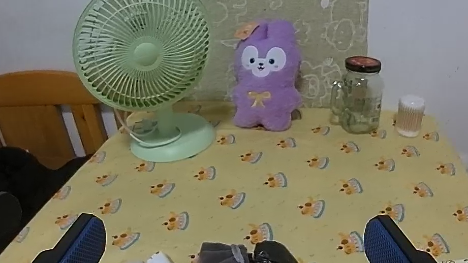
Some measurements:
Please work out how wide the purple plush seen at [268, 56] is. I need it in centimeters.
12.0 cm
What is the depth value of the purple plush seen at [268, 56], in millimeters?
595 mm
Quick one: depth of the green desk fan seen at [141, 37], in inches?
16.3 in
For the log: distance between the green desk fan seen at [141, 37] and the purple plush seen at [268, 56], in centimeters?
26.8 cm
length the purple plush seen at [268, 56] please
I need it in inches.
8.7 in
